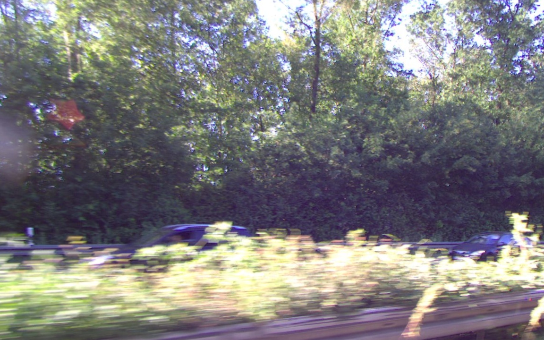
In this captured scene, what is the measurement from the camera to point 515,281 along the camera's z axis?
4.49 meters

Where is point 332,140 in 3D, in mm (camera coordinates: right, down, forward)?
(3168, -1447, 24013)

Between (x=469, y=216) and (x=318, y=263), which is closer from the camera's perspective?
(x=318, y=263)

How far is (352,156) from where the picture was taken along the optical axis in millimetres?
23925

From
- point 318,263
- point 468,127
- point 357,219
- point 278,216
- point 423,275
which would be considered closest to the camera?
point 318,263

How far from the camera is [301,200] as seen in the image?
2387cm

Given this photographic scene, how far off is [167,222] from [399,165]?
513 inches

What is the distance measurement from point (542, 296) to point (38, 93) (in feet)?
61.0

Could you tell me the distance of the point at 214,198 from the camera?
72.5 ft

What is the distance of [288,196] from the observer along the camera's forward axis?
77.9 feet

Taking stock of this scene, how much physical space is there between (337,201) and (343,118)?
16.0 ft

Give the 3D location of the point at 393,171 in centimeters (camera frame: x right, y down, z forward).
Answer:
(692, 7, 2600)

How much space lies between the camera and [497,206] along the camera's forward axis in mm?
30053

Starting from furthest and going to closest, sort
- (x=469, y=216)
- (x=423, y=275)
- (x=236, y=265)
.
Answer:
(x=469, y=216) → (x=236, y=265) → (x=423, y=275)

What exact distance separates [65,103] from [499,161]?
25.0m

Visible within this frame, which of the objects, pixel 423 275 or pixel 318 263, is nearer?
pixel 318 263

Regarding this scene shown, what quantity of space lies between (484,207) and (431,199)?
179 inches

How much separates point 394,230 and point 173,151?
1300 centimetres

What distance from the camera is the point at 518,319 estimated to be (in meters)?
4.47

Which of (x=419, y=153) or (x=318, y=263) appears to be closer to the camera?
(x=318, y=263)

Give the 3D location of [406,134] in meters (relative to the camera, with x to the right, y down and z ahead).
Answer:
(7.55, -1.91, 25.69)

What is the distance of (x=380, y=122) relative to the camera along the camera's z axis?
2881 centimetres

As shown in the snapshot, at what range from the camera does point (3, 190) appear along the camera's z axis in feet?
59.2
